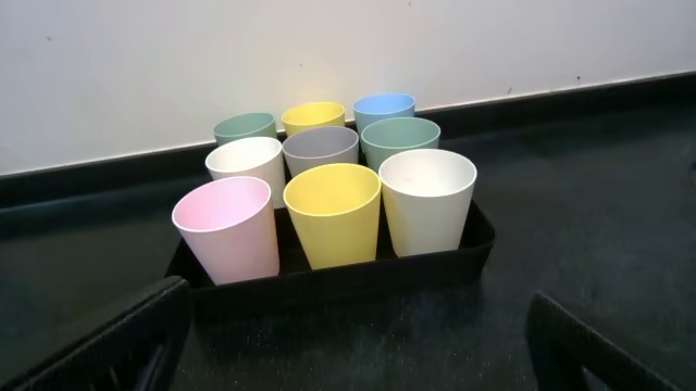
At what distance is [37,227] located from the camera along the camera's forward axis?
0.43 metres

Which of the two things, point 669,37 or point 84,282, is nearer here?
point 84,282

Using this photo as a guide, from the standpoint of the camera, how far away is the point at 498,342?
23.6 centimetres

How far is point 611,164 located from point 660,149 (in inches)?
3.05

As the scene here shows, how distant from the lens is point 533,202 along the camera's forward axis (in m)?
0.36

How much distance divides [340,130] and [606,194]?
0.28 meters

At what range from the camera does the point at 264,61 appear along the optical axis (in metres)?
0.43

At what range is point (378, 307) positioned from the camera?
273 mm

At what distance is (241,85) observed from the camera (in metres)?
0.44

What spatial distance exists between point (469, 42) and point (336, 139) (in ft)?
0.78

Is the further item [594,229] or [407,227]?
[594,229]

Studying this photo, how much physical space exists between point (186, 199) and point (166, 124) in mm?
228

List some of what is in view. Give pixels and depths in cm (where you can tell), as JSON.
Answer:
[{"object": "white cup", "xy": [427, 201], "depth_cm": 24.0}, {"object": "pale pink cup", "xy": [226, 227], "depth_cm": 23.8}, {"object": "yellow cup", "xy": [333, 212]}]

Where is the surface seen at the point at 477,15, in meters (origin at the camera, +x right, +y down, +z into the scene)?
(0.170, -0.224, 0.433)

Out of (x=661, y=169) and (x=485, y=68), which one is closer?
(x=661, y=169)

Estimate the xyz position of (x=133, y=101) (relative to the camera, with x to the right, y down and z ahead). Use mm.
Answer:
(-258, -118, 435)

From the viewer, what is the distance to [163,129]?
1.500 ft

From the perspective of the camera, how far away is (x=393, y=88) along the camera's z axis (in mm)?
466
